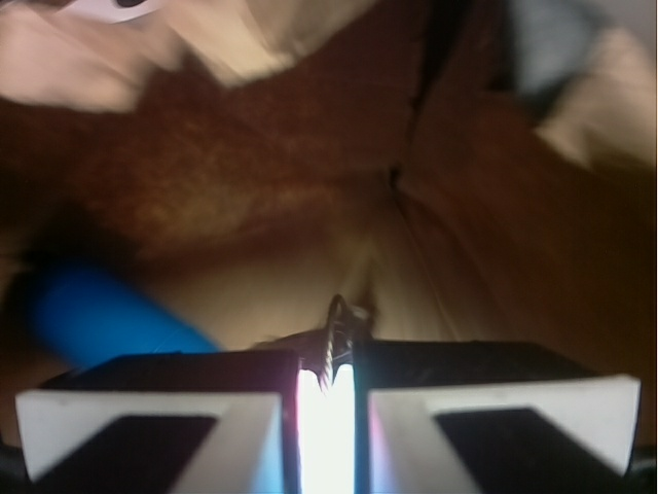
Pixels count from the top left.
closest between the surface at x=352, y=204 and the surface at x=31, y=147: The surface at x=31, y=147.
real distance the surface at x=102, y=172 to the surface at x=421, y=265: 13.2 centimetres.
3D dist the surface at x=31, y=147 to the surface at x=329, y=19: 8.1 centimetres.
sensor-to-surface at x=329, y=19 distance: 5.4 centimetres.
